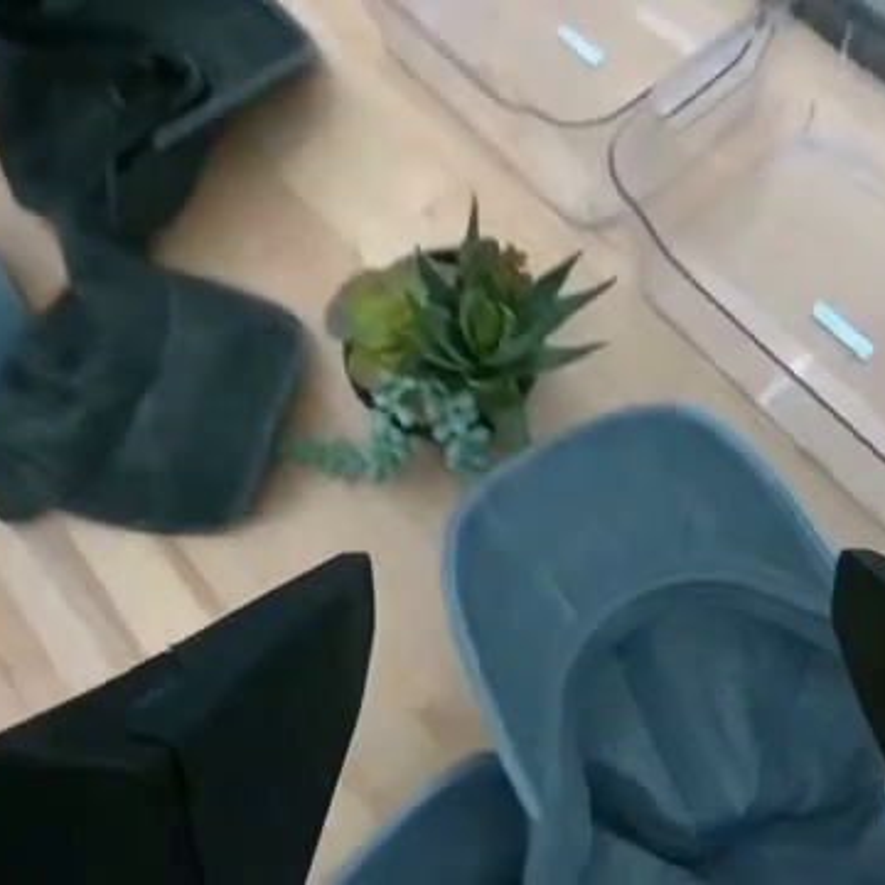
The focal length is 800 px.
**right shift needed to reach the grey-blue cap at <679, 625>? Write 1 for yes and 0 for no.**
1

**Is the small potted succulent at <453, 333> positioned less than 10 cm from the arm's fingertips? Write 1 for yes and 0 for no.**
0

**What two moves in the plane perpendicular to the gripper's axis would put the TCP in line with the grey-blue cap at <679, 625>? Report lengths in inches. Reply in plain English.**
To line the gripper up with the grey-blue cap at <679, 625> in its own frame, it should move 2.5 in to the right and 6.1 in down.

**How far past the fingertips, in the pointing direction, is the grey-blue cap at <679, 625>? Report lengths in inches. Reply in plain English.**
Projected onto the approach axis, the distance from the fingertips to the grey-blue cap at <679, 625> comes to 8.9 in.

